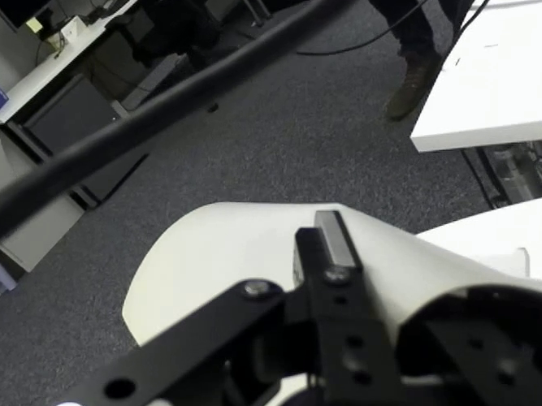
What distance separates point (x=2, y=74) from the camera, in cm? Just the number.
321.1
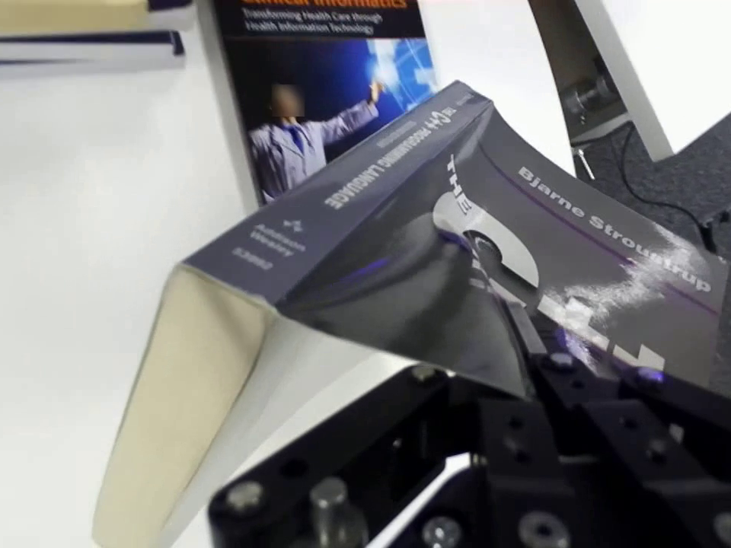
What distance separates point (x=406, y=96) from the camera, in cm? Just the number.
38.2
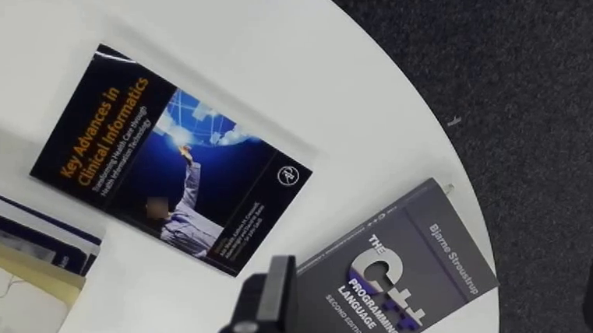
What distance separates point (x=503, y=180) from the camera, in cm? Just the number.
141.7
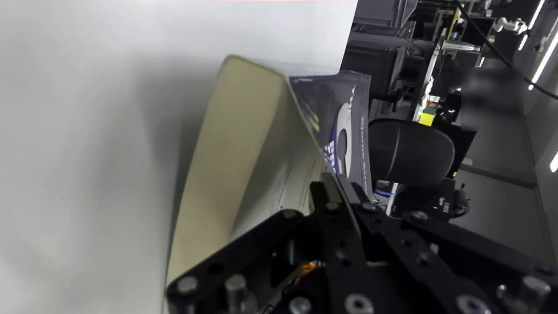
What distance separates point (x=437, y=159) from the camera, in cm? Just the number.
183.0
